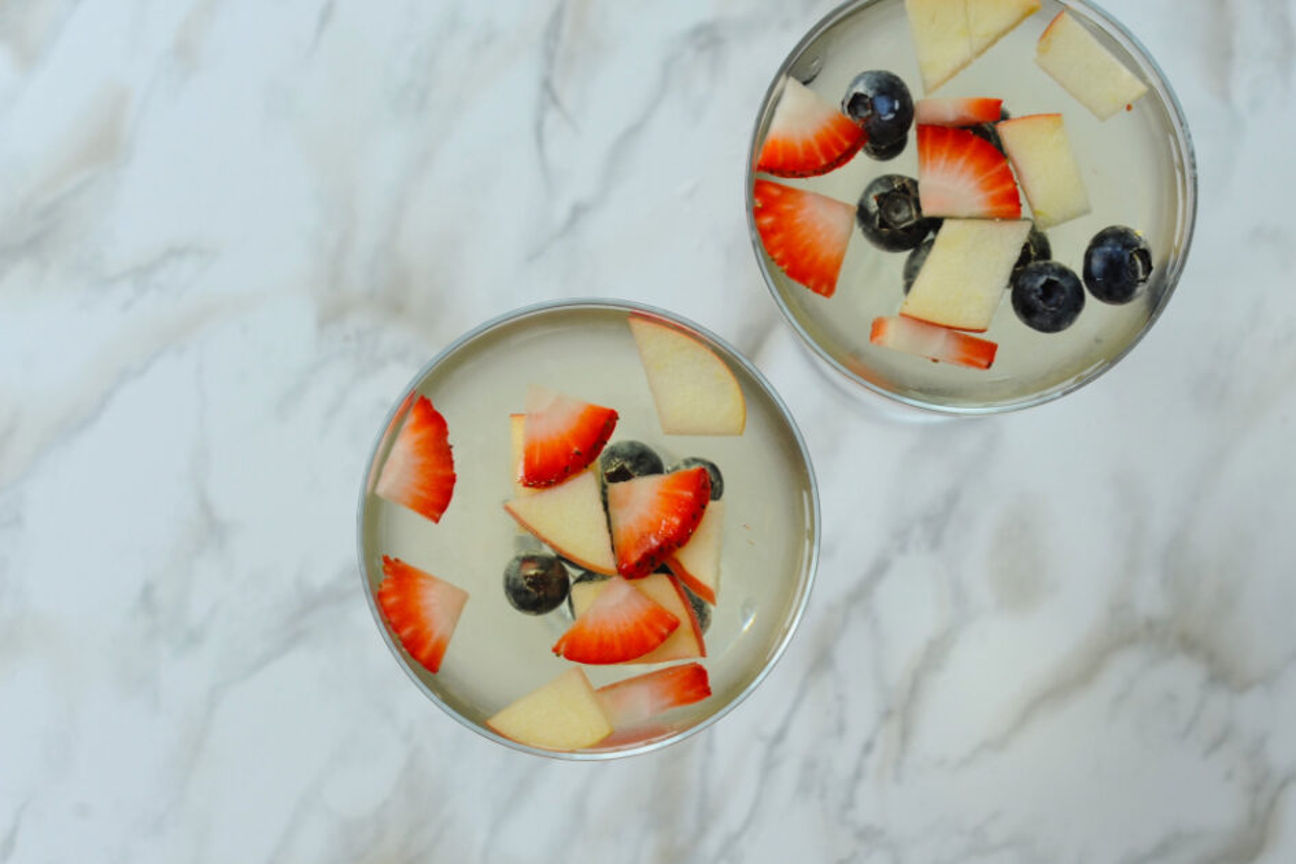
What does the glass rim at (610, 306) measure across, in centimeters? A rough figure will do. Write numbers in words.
ten centimetres
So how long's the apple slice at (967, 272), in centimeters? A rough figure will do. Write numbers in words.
three centimetres
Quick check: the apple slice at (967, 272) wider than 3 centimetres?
no
